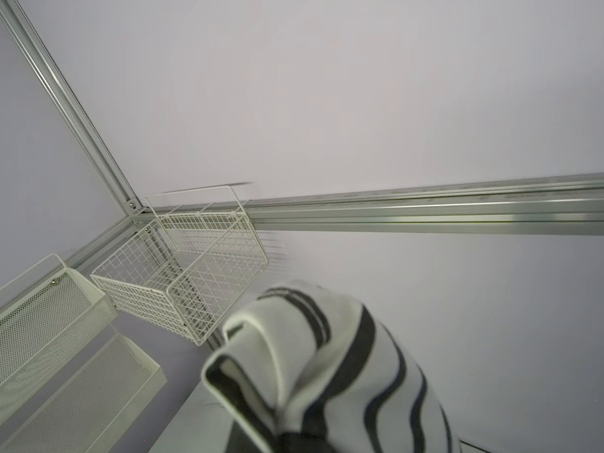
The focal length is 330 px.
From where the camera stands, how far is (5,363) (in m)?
0.534

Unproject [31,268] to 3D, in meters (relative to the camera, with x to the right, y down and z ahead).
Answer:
(-0.493, 0.071, 0.568)

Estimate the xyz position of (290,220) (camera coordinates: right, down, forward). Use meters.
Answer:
(-0.017, -0.009, 0.429)

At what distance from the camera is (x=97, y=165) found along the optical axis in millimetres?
632

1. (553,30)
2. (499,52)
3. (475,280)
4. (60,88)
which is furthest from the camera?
(60,88)

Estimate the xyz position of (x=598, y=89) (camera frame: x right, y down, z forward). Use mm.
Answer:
(190, -84, 225)

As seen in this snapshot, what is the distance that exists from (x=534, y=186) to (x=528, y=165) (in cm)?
1.6

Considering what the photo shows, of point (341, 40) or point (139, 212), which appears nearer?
point (341, 40)

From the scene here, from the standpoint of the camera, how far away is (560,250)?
0.296 m

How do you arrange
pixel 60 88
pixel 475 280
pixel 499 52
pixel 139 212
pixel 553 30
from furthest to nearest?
pixel 139 212 → pixel 60 88 → pixel 475 280 → pixel 499 52 → pixel 553 30

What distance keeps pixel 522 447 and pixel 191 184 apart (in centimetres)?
57.6

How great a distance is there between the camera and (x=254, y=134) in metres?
0.403

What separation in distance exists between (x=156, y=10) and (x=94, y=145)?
0.363m

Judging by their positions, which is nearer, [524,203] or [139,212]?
[524,203]

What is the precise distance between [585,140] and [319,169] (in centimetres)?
22.3

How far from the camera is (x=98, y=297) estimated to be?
559 mm

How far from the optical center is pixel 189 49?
374 millimetres

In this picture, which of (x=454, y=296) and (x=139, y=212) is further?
(x=139, y=212)

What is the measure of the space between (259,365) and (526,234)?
0.276 metres

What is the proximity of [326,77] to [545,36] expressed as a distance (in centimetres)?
16.3

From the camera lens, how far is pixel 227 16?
1.064ft

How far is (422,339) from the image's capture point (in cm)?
45.8

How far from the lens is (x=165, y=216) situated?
0.597 meters
